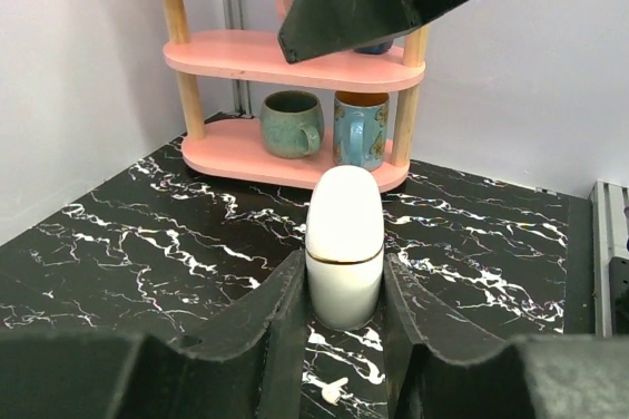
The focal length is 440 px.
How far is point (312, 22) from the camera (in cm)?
17.4
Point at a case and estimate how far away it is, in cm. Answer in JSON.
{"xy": [344, 231], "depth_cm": 11.7}
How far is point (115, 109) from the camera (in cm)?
68.6
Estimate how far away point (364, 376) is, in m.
0.447
